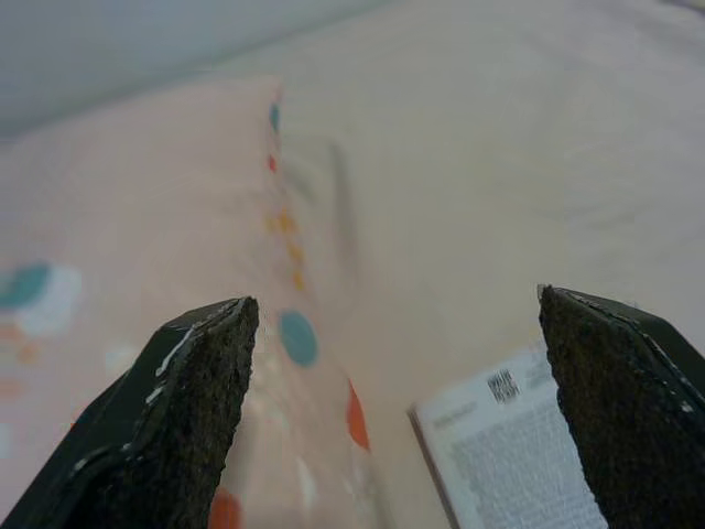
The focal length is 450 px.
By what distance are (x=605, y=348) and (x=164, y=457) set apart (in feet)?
0.243

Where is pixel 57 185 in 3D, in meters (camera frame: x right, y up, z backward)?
(-0.179, 0.048, -0.264)

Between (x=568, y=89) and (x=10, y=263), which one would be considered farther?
(x=568, y=89)

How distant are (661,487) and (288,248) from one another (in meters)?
0.250

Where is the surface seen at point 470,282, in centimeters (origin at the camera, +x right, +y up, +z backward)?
(8.7, -1.3, -35.2)

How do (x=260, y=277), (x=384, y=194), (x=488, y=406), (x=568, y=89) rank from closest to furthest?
(x=260, y=277) → (x=488, y=406) → (x=384, y=194) → (x=568, y=89)

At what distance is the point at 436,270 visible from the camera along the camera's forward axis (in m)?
0.365

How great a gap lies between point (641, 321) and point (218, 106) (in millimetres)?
364

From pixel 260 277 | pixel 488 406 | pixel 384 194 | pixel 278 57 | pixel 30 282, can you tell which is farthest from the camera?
pixel 278 57

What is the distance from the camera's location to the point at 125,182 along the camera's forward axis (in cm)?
26.5

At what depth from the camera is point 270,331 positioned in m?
0.218

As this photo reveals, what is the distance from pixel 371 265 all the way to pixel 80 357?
0.796 ft

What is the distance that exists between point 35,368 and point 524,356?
0.269m

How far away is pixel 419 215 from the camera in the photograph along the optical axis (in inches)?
16.14

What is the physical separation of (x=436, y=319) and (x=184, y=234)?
188 millimetres

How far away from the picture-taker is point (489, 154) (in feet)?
1.475

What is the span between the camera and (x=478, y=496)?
252 millimetres

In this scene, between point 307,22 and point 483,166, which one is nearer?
point 483,166

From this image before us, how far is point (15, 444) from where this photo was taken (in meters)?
0.151

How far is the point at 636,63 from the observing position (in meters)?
0.513

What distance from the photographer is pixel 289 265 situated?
0.279m

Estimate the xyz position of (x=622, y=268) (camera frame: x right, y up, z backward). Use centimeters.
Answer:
(19.8, -0.1, -33.7)

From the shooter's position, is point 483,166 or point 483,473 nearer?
point 483,473
